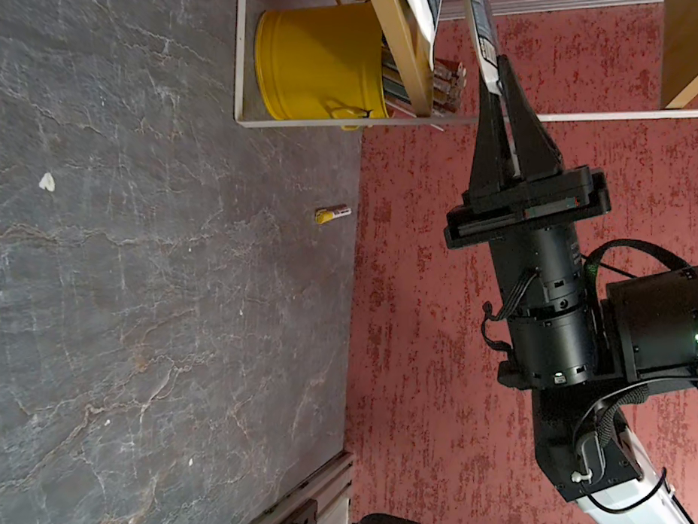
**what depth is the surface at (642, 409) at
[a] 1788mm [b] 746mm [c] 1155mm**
[b]

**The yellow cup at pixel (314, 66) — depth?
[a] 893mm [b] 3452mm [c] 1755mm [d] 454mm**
[d]

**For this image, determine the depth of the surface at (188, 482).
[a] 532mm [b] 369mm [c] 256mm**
[b]

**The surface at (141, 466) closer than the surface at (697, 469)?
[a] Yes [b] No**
[a]

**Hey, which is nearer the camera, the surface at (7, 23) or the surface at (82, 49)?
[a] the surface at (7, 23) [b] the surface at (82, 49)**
[a]

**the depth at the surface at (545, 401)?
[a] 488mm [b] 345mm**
[b]

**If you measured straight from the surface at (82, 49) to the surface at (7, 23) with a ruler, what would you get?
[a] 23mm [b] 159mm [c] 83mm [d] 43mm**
[d]

